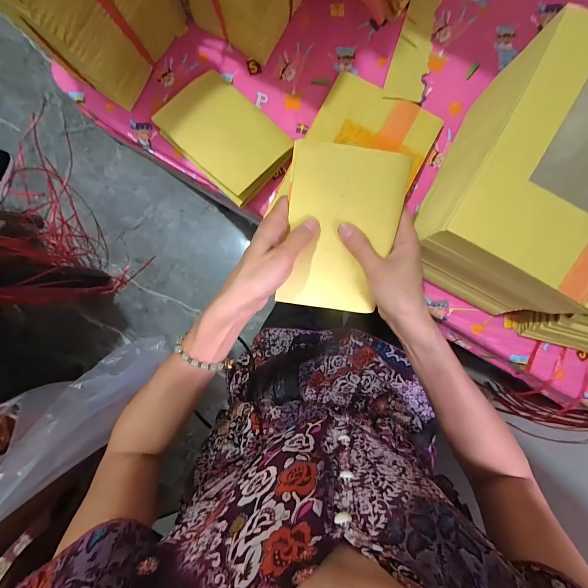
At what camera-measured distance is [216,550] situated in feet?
0.666

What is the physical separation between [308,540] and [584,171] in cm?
37.6

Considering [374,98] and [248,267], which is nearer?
[248,267]

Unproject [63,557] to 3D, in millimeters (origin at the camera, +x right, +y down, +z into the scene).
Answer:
(-162, 186, 211)

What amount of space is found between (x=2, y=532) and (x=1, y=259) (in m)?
0.739

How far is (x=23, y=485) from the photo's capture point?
52.1 cm

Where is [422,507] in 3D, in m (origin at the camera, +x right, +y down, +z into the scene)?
(0.102, 0.168, 0.235)

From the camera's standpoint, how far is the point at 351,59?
0.429 metres

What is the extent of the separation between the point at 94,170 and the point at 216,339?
4.173 feet

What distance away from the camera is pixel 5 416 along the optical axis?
2.554 feet

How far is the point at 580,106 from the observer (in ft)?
0.843

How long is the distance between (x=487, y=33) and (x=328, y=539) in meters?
0.631

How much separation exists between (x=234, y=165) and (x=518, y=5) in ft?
1.496

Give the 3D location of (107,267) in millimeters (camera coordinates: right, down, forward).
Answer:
(-752, -107, 1202)

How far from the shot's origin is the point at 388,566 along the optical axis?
19.1 centimetres

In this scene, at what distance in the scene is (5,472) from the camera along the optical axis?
506 mm

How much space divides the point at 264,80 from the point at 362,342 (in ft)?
1.541

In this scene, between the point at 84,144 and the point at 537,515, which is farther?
the point at 84,144

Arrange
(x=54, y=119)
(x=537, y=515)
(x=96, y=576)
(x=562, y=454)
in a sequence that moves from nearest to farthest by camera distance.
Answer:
(x=96, y=576) → (x=537, y=515) → (x=562, y=454) → (x=54, y=119)

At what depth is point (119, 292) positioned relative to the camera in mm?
1196

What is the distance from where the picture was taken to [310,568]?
7.12 inches

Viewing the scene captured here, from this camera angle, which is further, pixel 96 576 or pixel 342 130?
pixel 342 130

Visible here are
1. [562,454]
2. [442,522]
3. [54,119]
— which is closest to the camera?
[442,522]
